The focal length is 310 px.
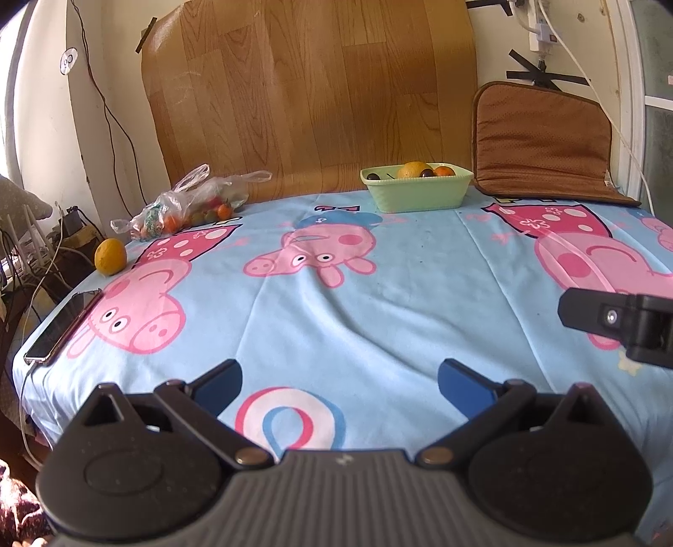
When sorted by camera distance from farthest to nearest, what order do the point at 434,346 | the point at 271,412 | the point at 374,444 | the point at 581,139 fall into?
the point at 581,139
the point at 434,346
the point at 271,412
the point at 374,444

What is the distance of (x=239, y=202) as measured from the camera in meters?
0.604

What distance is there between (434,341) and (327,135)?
549 mm

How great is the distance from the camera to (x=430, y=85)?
52.1cm

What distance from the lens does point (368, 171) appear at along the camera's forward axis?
56.4cm

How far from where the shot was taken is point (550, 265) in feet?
0.926

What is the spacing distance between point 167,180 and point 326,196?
1.530 ft

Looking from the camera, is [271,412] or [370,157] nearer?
[271,412]

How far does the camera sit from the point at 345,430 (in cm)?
17.7

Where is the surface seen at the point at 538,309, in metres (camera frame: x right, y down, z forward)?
(0.168, 0.017, 0.235)

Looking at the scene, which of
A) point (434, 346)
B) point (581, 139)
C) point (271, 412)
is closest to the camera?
point (271, 412)

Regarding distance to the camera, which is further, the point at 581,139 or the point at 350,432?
the point at 581,139

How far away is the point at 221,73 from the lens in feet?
1.781

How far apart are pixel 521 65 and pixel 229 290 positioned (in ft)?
2.343

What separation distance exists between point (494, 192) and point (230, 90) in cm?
60.0

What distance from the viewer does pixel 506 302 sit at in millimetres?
248

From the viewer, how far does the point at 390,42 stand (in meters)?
0.473

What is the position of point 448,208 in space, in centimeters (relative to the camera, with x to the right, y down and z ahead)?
(16.1, -12.7, 45.8)

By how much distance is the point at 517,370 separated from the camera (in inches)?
7.38

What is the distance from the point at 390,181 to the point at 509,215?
0.601ft

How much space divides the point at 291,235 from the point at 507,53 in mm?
602

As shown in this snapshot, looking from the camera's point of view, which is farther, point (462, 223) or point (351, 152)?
point (351, 152)

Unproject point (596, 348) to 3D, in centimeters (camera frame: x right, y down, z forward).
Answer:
(20.1, 4.7, 18.7)
